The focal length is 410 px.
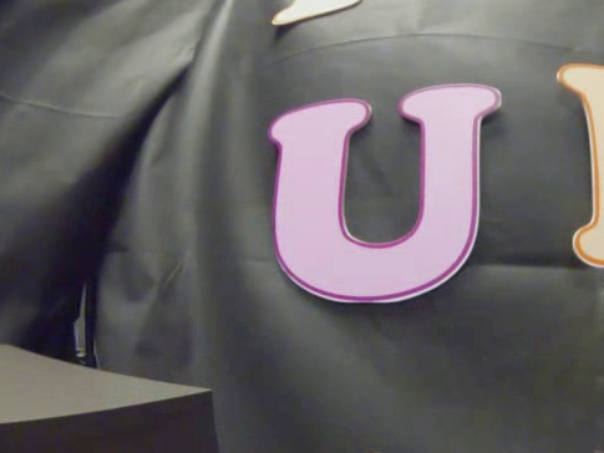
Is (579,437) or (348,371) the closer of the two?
(579,437)

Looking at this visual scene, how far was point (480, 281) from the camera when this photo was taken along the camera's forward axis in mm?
385

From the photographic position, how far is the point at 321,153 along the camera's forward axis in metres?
0.515

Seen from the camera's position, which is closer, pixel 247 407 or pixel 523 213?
pixel 523 213

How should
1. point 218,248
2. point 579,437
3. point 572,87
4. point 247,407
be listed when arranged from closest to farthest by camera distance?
point 579,437 → point 572,87 → point 247,407 → point 218,248

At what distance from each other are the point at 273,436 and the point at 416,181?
401 millimetres

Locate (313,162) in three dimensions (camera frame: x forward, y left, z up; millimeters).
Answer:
(518, -9, 91)

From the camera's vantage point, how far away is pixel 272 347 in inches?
19.50

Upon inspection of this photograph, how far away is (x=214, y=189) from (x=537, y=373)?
0.503m

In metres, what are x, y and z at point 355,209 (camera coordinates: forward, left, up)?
(0.480, -0.062, 0.022)

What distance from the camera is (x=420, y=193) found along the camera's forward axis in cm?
43.6

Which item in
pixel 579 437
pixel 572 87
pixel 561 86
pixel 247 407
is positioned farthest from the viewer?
pixel 247 407

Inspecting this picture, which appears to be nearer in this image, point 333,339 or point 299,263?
point 333,339

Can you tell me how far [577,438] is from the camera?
0.297 metres

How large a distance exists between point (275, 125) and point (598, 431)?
0.597 meters

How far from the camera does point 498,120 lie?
41.5cm

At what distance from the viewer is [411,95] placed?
470mm

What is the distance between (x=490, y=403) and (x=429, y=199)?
0.264 metres

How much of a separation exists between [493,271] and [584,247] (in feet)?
0.327

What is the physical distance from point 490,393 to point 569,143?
333 mm

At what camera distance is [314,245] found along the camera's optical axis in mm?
493

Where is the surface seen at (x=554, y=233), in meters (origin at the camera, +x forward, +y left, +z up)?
(0.356, -0.252, -0.001)

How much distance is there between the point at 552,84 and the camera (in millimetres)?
405
